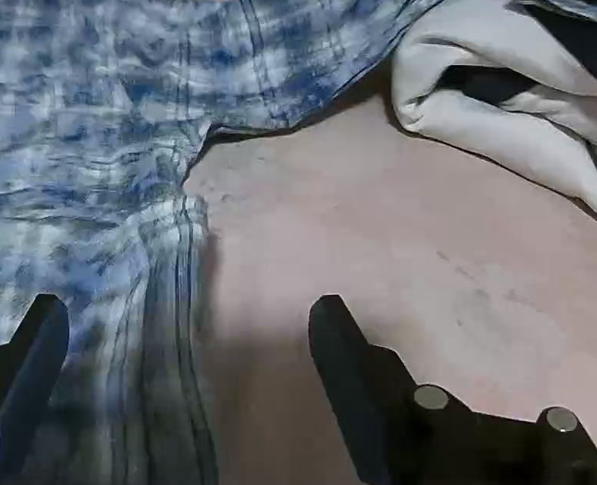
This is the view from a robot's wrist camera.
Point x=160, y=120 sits 0.256m from the camera.
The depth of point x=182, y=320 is 0.159m.
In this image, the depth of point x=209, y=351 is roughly 0.169m.
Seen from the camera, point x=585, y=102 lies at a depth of 0.242m.
